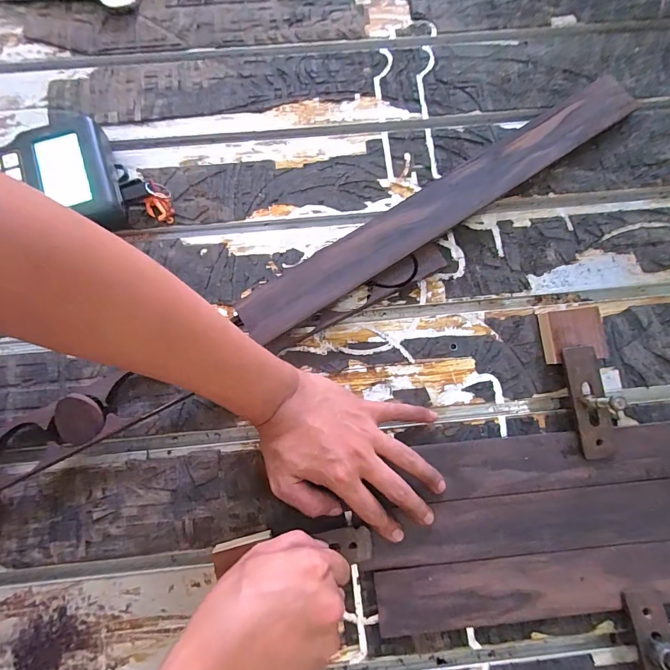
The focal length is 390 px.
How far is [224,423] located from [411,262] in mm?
229

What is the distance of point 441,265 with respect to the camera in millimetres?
374

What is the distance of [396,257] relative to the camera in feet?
1.206

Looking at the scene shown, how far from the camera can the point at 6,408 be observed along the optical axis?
35.7 centimetres

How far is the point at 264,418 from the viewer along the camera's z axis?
311mm

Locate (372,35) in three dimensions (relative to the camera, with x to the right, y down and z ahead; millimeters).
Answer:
(42, -332, 438)

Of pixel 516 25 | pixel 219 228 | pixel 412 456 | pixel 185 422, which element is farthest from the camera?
pixel 516 25

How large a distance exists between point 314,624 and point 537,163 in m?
0.436

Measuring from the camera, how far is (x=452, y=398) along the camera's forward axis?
0.368 metres

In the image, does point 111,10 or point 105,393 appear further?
point 111,10

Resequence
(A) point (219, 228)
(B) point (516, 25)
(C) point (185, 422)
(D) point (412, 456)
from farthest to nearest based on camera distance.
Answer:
(B) point (516, 25)
(A) point (219, 228)
(C) point (185, 422)
(D) point (412, 456)

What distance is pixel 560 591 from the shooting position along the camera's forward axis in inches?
12.98

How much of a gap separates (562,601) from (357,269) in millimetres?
331

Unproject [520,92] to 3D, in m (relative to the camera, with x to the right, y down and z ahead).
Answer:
(0.201, -0.262, 0.426)

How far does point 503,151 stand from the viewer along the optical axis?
395 millimetres

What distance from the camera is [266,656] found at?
0.758ft

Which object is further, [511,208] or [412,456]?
[511,208]

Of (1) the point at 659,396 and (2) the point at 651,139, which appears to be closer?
(1) the point at 659,396

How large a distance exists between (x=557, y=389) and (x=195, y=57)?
0.504 metres

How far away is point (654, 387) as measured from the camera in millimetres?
373

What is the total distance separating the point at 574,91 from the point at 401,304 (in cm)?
30.0

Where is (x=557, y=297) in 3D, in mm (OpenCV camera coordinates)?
(225, -38, 397)

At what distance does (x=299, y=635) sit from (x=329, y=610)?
0.023 metres
